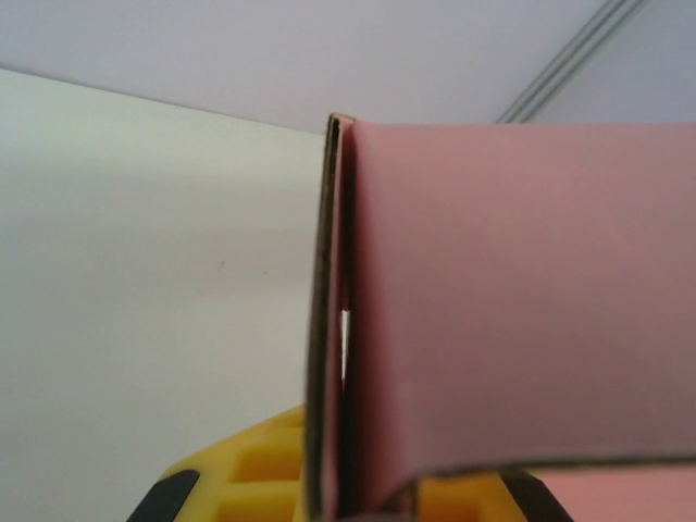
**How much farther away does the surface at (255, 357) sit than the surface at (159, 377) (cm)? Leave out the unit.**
4.9

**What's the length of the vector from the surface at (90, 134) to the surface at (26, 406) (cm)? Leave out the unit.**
25.1

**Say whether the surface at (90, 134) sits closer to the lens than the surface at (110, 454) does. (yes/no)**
No.

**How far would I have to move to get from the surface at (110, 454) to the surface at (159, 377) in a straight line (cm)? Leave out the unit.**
5.3

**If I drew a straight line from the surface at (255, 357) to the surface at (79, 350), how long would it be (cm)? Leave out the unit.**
11.8

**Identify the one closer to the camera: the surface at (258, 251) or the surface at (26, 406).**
surface at (26, 406)

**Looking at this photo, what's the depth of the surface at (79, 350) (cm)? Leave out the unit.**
26.6

